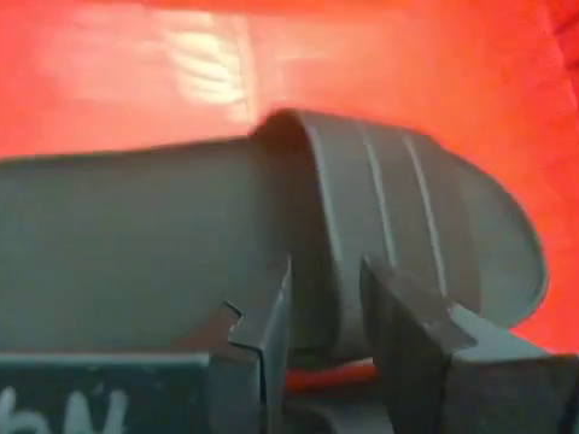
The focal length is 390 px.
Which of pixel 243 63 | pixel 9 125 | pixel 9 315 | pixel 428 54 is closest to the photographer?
pixel 9 315

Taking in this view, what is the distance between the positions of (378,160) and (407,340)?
87mm

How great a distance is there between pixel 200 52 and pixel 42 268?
142 millimetres

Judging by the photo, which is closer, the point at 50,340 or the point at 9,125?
the point at 50,340

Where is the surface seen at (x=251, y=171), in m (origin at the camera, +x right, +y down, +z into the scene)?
(-0.016, -0.018, 0.160)

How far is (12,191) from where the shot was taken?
152 millimetres

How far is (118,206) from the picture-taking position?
157 millimetres

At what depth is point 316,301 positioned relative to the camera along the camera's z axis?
0.136 metres

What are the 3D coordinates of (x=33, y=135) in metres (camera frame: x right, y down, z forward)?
(-0.120, -0.038, 0.180)

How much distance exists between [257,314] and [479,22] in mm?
301

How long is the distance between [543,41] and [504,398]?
12.95 inches

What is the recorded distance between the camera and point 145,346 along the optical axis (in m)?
0.144

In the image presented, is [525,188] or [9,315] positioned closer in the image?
[9,315]

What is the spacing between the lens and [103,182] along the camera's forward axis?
0.159 meters

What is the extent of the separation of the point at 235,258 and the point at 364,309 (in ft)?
0.215

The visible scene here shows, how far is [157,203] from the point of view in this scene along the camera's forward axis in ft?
0.519

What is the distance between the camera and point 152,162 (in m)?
0.163

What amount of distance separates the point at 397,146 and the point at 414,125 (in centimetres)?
10.2

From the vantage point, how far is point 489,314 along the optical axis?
0.177 metres

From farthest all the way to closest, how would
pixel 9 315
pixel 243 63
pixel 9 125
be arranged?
pixel 243 63 → pixel 9 125 → pixel 9 315

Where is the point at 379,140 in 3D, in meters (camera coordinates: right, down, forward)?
(0.035, -0.030, 0.152)

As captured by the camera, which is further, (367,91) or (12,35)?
(367,91)

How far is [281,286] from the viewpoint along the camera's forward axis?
0.276 feet
